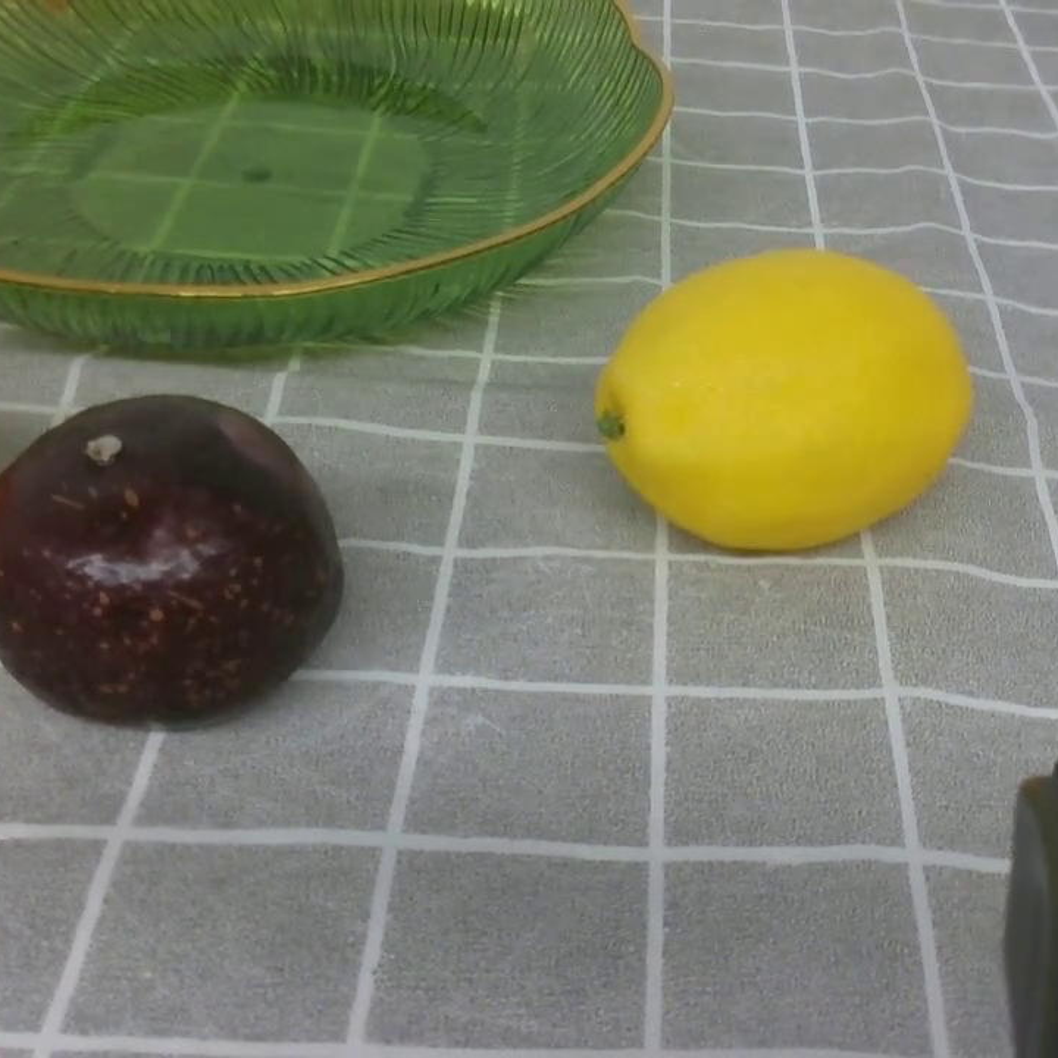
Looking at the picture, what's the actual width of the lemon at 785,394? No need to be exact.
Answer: Around 8 cm, I'd say.
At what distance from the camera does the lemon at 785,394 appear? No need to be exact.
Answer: It's about 27 cm away.
